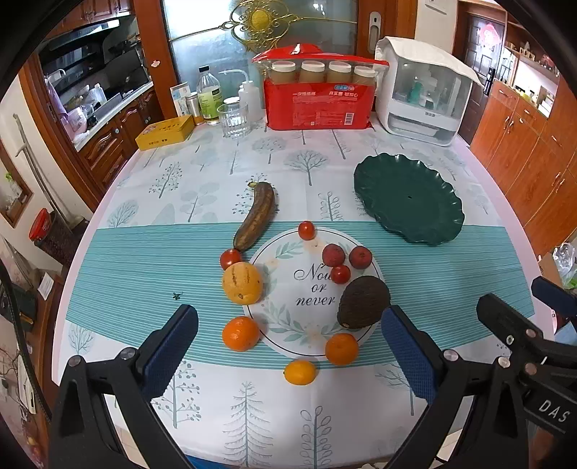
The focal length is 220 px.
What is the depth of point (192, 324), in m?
0.101
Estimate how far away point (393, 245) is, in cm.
33.6
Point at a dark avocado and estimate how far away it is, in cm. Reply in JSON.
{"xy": [364, 302], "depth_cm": 24.3}
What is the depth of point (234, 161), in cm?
47.4
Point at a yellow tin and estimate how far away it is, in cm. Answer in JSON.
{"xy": [165, 133], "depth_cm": 52.8}
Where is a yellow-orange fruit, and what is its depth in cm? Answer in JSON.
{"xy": [242, 283], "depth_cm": 25.8}
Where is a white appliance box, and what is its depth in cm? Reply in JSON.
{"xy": [421, 90], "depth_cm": 40.6}
